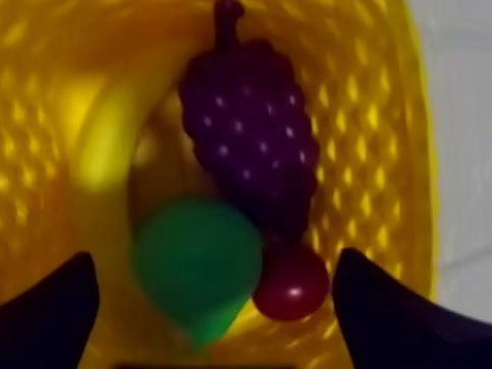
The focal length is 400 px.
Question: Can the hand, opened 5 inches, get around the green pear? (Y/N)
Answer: Y.

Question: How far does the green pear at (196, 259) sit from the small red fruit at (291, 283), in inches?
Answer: About 1.8 inches.

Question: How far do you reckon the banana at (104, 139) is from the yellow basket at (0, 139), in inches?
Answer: It's about 2.0 inches.

